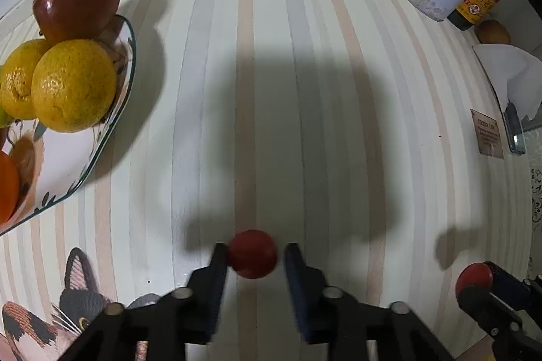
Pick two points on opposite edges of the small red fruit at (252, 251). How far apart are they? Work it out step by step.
Real size ≈ 2.8 cm
Endpoints: (250, 229), (255, 279)
Size in pixels = √((255 - 250)² + (279 - 229)²) = 50 px
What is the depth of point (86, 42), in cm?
8.3
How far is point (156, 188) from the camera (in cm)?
13.6
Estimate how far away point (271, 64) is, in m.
0.146
